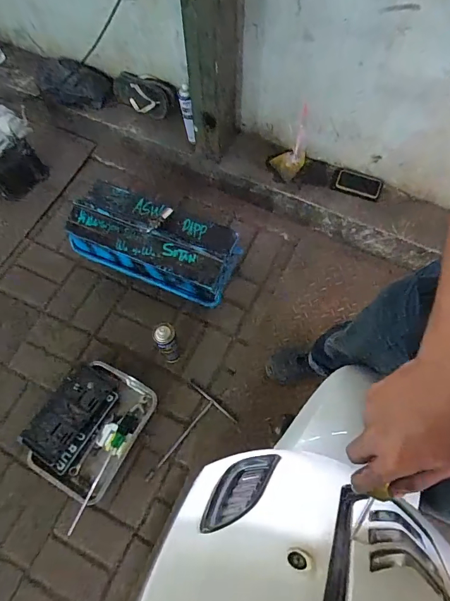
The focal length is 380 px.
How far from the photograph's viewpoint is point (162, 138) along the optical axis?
1485mm

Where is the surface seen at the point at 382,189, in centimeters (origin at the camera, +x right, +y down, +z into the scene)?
(54.1, -38.2, 132.1)

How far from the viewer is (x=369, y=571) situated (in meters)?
0.339

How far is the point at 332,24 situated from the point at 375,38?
0.488 ft

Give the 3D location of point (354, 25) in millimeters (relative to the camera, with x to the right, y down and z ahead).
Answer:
(328, -694, 969)

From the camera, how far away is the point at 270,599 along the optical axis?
31.6 cm

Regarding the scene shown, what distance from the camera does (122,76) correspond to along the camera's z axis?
1500mm

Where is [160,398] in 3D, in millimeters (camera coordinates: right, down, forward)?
(-202, 308, 1208)

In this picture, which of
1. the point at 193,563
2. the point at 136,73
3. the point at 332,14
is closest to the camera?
the point at 193,563

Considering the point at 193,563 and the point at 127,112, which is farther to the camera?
the point at 127,112

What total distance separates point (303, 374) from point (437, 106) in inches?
33.28

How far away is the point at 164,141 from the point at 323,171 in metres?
0.622

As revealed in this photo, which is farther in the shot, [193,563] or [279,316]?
[279,316]

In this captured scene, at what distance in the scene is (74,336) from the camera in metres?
1.269

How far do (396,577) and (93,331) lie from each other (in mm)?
1114

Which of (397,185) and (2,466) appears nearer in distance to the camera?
(2,466)

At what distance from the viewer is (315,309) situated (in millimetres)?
1335

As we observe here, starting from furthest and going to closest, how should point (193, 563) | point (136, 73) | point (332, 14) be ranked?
point (136, 73) → point (332, 14) → point (193, 563)

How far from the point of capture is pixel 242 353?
50.63 inches

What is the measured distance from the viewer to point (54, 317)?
131.1cm

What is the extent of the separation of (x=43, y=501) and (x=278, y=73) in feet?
4.698

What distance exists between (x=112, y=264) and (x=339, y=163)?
2.833ft

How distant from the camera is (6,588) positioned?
3.318ft
